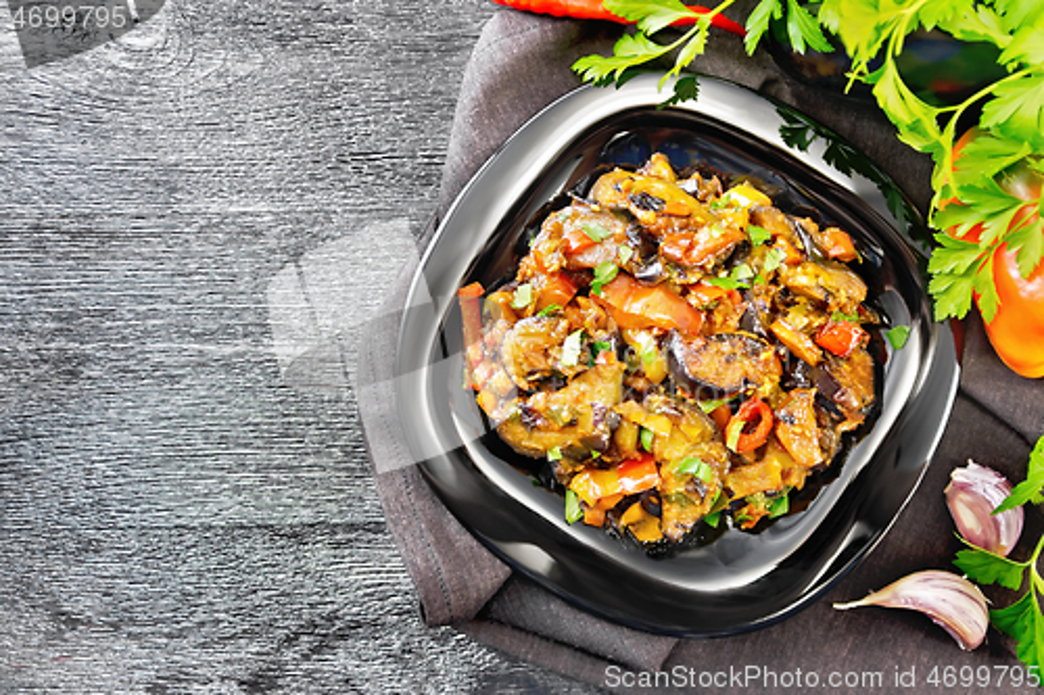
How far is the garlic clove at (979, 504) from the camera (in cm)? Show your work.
Endpoints: (943, 490), (1022, 525)
True span: about 2.9 cm
Span in the image = sqrt((1022 - 943)^2 + (525 - 490)^2) = 86 px
Focal length: about 1690 px
Depth = focal length * true span / span in the image = 1690 * 2.9 / 86 = 57.0 cm
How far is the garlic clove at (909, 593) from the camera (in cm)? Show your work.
Endpoints: (835, 603), (977, 647)
True span: about 5.1 cm
Span in the image = sqrt((977 - 835)^2 + (647 - 603)^2) = 149 px
Depth = focal length * true span / span in the image = 1690 * 5.1 / 149 = 57.8 cm
